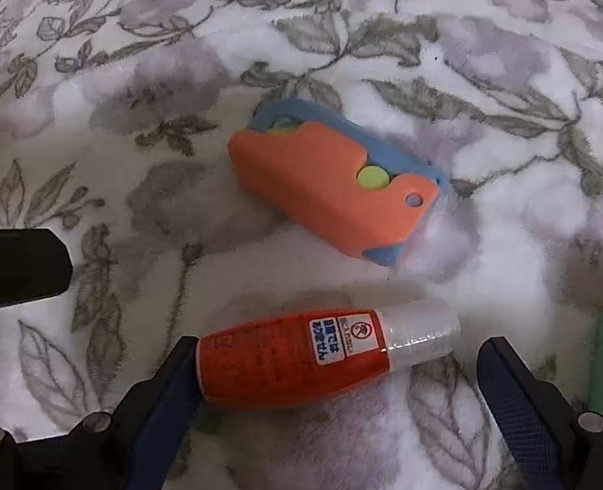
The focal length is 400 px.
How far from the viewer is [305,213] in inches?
5.03

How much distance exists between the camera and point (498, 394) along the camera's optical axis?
0.301 feet

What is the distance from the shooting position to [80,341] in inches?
5.10

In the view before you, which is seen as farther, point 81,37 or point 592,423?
point 81,37

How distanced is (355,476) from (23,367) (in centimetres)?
13.3

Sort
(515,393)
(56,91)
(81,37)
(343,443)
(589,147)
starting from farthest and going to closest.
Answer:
(81,37), (56,91), (589,147), (343,443), (515,393)

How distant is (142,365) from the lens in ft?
0.409

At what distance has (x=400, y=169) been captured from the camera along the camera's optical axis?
125 millimetres

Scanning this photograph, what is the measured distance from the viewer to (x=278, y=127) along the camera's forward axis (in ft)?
0.439

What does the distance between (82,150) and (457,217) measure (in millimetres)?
169

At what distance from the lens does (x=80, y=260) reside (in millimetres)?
143

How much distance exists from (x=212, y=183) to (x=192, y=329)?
0.057m

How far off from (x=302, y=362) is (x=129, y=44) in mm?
207

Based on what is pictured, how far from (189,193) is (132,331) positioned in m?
0.057

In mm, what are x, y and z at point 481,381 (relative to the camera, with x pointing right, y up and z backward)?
(53, -41, -105)

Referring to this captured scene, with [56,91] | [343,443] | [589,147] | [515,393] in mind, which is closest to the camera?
[515,393]

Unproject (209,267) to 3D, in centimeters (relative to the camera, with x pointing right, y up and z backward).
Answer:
(-3.2, -0.8, -13.7)

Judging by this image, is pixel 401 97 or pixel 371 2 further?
pixel 371 2

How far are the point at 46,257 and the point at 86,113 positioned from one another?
0.118 metres

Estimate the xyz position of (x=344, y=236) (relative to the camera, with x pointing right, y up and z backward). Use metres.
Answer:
(0.013, 0.003, -0.122)

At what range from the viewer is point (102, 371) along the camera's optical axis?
0.409 ft

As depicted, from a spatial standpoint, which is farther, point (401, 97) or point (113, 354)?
point (401, 97)

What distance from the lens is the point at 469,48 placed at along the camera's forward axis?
0.527ft
